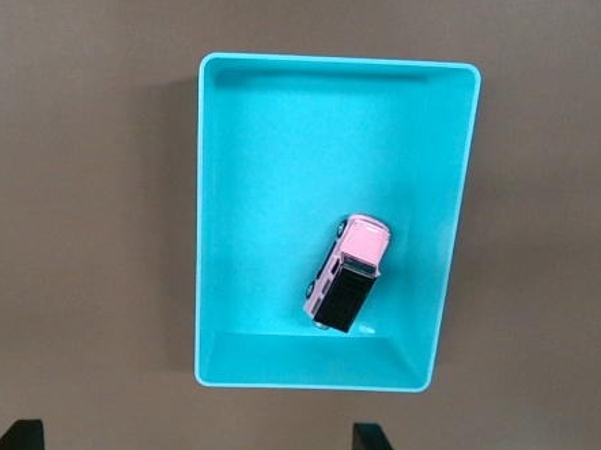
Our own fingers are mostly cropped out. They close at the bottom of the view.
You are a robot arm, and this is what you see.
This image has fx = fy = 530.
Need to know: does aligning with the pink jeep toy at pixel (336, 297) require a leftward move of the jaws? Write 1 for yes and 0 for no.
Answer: 0
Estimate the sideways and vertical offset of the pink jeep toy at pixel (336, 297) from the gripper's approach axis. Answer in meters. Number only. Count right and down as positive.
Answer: 0.118, 0.041
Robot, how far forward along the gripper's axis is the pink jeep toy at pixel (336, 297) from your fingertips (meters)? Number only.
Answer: 0.388
